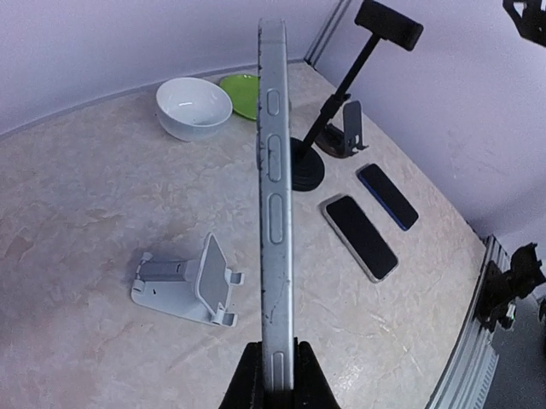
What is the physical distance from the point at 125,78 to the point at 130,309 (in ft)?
1.331

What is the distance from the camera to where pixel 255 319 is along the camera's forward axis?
33.9cm

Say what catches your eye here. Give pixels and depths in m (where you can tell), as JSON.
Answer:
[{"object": "stand", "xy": [188, 281]}, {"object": "phone", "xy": [271, 196], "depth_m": 0.068}]

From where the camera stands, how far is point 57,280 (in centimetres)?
27.0

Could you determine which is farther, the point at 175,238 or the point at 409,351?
the point at 409,351

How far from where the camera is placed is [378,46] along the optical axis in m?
0.703

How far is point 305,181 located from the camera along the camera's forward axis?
0.482m

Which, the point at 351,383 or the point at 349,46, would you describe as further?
the point at 349,46

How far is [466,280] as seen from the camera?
531mm

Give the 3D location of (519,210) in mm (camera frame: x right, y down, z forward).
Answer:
(645, 16, 606)

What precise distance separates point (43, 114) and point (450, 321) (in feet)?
2.608

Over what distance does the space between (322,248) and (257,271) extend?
0.112 metres

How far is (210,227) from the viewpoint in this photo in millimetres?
388

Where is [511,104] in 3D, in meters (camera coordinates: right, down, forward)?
(0.560, -0.237, 0.528)

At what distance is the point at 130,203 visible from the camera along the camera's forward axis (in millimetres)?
361

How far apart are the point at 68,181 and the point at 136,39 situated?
0.263 meters

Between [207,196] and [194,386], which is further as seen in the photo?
[207,196]

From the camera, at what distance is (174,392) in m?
0.258
